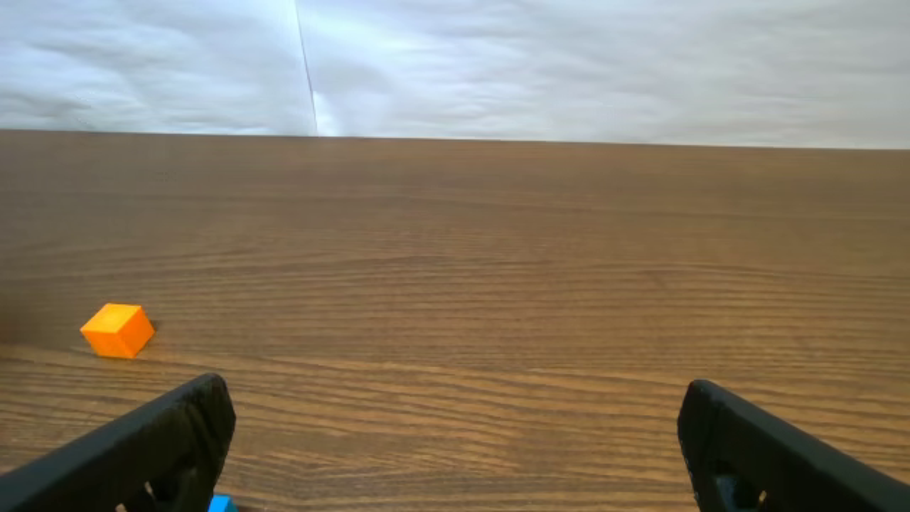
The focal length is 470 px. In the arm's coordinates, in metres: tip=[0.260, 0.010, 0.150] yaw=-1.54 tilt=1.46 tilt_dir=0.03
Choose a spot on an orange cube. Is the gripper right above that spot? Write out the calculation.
Orange cube: pixel (117, 330)
Spot straight below the gripper: below the image
Error right in the image: about -0.227 m
Error up in the image: about 0.157 m
Image right, in the arm's axes = (cos(yaw), sin(yaw)) = (cos(-1.54), sin(-1.54)) = (0.031, -1.000)
Image up, in the arm's axes = (-sin(yaw), cos(yaw)) = (1.000, 0.031)
Move = error right * image right + error up * image up = -0.227 * (0.031, -1.000) + 0.157 * (1.000, 0.031) = (0.150, 0.232) m
New position = tip + move = (0.260, 0.010) + (0.150, 0.232) = (0.410, 0.242) m
Distance to move = sqrt(0.150^2 + 0.232^2) = 0.276 m
Lined up (within 0.02 m)? 0.276 >= 0.02, so no
